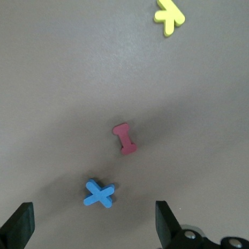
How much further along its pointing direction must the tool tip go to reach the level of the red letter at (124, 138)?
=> 60 millimeters
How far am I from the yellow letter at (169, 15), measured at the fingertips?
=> 182 millimeters
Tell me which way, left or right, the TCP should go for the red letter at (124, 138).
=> right
